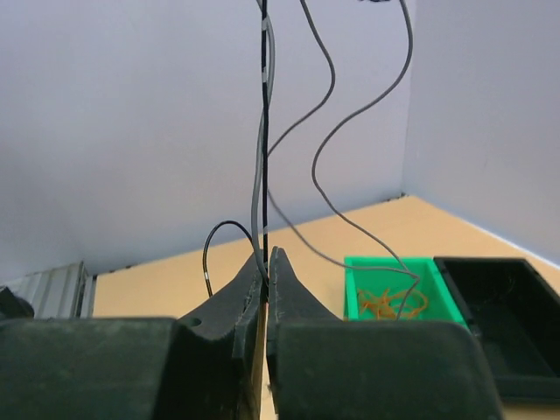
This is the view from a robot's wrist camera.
What distance separates the spot at (304, 178) from the camera in metres? Roughly is fine.
I'd estimate 0.76 m.
What depth would a depth sensor at the camera report for the spot at (41, 139) in metres? Roughly is fine.
Looks like 0.55 m.
Compute the norm of the vector from the spot at (215, 191) to the spot at (41, 139). Give it in metres. Roughly is fine.
I'd say 0.30 m.
What's the as-the-crow-flies distance from the spot at (304, 178) to the spot at (207, 311) in metres? Roughly is fine.
It's about 0.68 m.
depth of the spot at (207, 311) relative to the spot at (145, 363), how much more
Give it in metres. Roughly is fine.
Roughly 0.05 m farther from the camera.
Looking at this photo, what's the depth of the spot at (215, 191) in metres? Roughly is fine.
I'd estimate 0.69 m.
